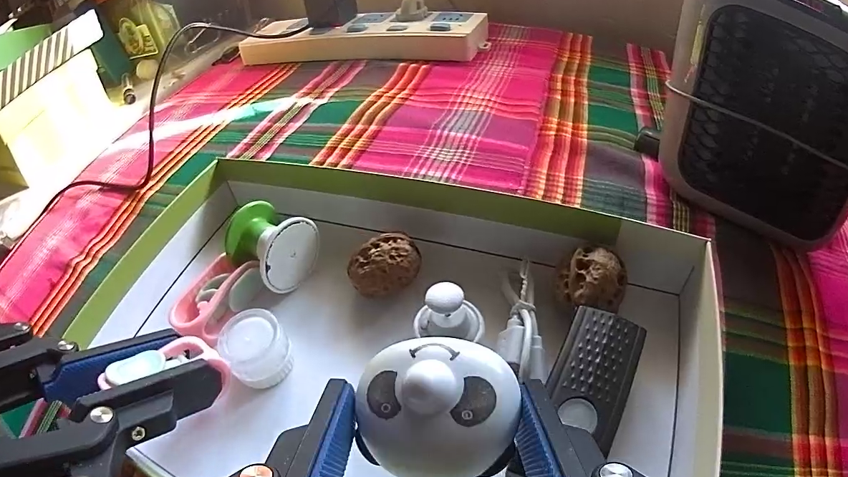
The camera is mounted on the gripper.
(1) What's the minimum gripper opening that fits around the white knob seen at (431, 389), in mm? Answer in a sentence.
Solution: Edge to edge, the white knob seen at (431, 389) spans 15 millimetres.
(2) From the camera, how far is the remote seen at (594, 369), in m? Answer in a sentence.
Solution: Measured from the camera, the remote seen at (594, 369) is 0.132 metres away.
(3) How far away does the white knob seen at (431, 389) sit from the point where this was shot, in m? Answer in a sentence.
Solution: In this image, the depth of the white knob seen at (431, 389) is roughly 0.106 metres.
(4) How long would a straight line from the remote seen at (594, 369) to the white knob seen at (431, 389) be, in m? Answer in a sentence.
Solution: Measured point to point, the remote seen at (594, 369) and the white knob seen at (431, 389) are 0.058 metres apart.
